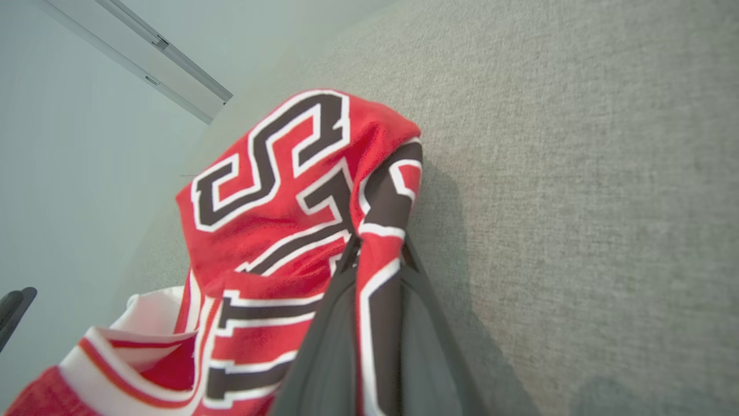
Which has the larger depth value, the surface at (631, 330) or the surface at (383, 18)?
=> The surface at (383, 18)
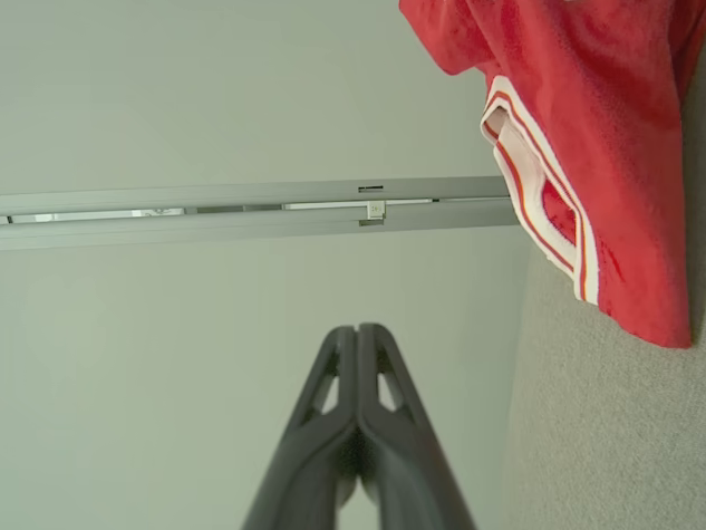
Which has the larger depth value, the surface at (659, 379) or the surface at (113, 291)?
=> The surface at (113, 291)
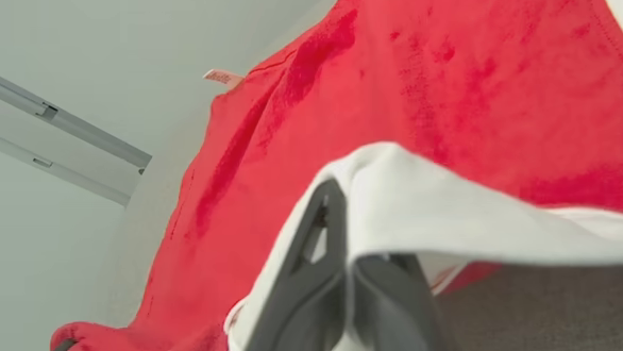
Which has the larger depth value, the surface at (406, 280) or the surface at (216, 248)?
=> The surface at (216, 248)
